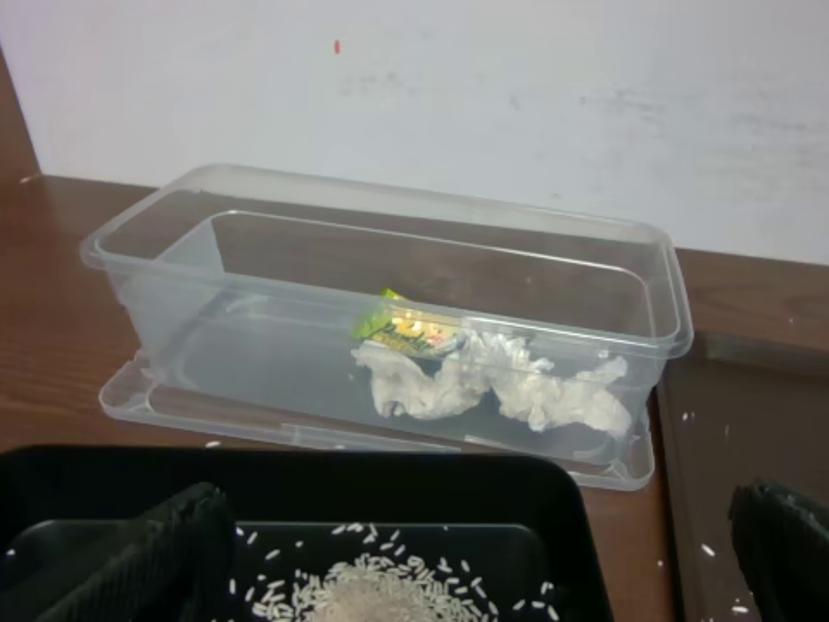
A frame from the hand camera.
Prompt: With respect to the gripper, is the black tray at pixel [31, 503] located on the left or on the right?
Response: Should be left.

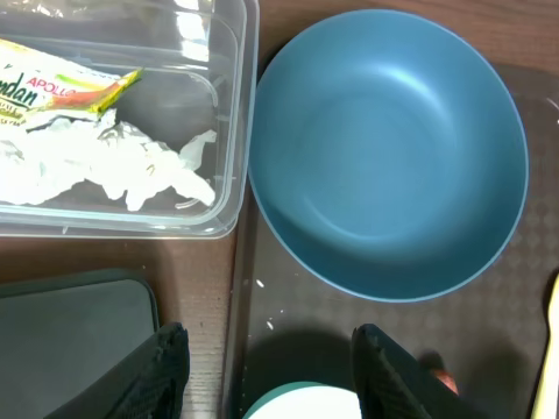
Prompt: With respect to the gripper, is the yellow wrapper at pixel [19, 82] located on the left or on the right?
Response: Should be left.

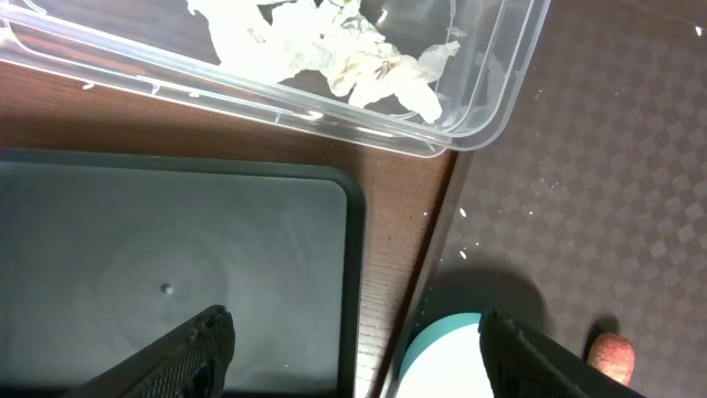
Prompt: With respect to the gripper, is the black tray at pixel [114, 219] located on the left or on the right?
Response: Should be left.

